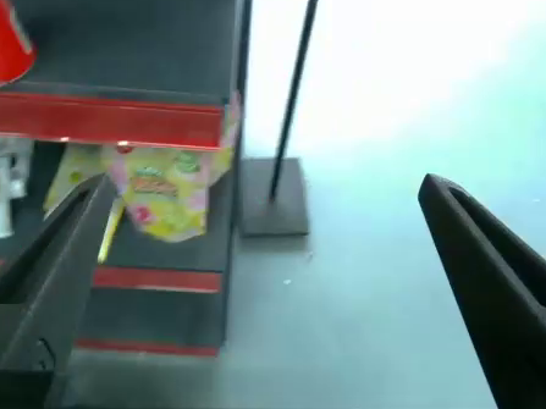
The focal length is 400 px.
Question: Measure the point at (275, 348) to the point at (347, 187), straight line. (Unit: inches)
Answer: 22.5 inches.

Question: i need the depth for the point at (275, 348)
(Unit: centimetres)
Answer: 112.6 centimetres.

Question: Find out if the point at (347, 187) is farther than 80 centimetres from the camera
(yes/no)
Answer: Yes.

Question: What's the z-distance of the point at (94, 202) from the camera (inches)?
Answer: 4.1 inches.

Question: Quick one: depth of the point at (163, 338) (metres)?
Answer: 1.002 metres.

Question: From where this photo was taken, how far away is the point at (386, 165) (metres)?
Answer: 1.425 metres.

